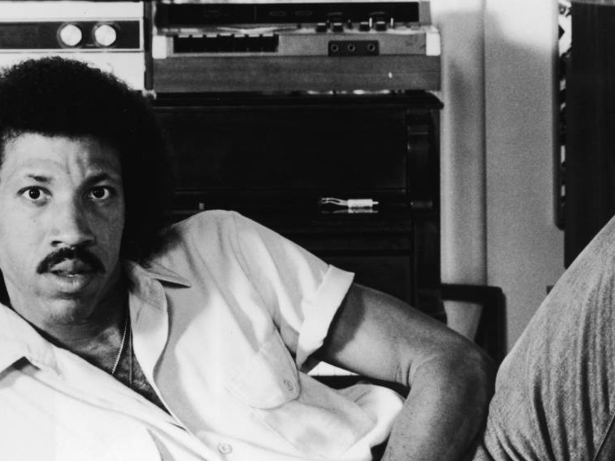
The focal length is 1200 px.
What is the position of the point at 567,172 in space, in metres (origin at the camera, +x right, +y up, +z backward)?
(0.54, 0.12, -2.51)

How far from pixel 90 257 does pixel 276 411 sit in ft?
0.96

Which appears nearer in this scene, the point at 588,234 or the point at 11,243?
the point at 11,243

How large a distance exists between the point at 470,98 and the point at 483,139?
0.31 feet

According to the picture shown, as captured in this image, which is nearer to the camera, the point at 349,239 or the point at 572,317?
the point at 572,317

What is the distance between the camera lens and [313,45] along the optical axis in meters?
2.03

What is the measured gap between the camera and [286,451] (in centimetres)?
142

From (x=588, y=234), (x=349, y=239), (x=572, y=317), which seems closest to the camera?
(x=572, y=317)

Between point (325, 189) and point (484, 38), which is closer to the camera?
point (325, 189)

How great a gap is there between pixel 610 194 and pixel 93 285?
1168 mm

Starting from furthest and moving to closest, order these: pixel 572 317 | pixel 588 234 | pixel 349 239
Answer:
pixel 588 234
pixel 349 239
pixel 572 317

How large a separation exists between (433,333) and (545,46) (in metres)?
1.33

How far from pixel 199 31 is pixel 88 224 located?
72 centimetres

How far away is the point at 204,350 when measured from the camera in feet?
4.83

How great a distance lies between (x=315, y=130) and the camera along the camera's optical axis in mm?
2080

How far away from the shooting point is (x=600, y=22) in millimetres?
2187

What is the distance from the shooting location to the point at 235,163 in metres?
2.08

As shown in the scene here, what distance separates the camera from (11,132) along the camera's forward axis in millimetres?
1485

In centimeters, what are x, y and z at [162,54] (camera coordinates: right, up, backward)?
(-25, 30, -203)

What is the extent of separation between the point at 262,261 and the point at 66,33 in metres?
0.72

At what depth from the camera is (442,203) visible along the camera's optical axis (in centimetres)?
269

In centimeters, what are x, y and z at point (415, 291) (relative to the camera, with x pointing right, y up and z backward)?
(18, -10, -199)

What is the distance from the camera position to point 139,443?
4.53ft
